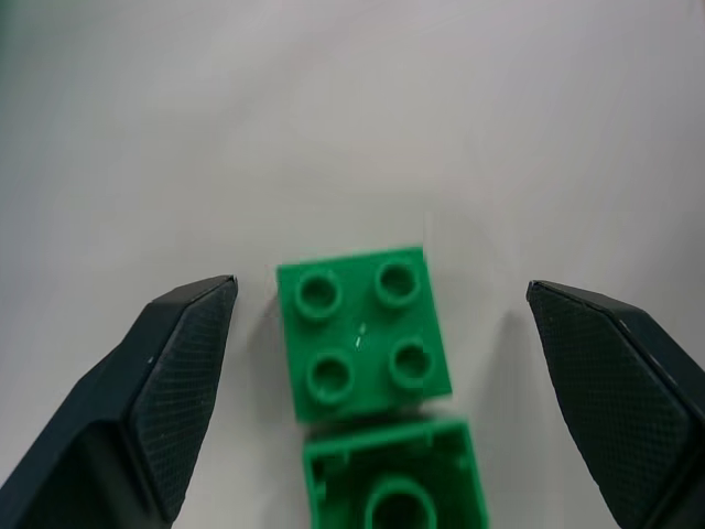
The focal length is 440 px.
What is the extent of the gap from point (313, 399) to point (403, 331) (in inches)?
0.89

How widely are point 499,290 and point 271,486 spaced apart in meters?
0.072

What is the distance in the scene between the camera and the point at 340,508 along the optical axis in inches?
3.19

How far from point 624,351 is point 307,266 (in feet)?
0.195

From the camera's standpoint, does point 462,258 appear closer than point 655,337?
No

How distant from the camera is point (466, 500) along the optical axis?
0.081 metres

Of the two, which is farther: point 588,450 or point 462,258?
point 462,258

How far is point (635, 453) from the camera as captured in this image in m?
0.065

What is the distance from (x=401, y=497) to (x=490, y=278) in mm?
59

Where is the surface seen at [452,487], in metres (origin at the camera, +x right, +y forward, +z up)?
(0.019, 0.083, -0.042)

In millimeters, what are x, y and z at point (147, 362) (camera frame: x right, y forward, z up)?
(-29, 62, -14)

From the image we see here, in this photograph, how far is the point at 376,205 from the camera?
118 millimetres

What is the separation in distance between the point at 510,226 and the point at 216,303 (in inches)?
3.09

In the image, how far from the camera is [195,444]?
0.075m

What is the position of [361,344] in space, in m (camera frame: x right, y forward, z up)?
(0.002, 0.088, -0.016)

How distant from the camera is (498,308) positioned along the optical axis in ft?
0.368

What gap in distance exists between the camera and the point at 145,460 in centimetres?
6.0

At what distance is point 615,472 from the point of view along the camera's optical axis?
6.9cm

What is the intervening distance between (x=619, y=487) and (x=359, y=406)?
4.5 centimetres

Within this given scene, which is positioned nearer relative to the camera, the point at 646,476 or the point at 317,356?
the point at 646,476

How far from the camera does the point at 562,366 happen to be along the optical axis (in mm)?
87
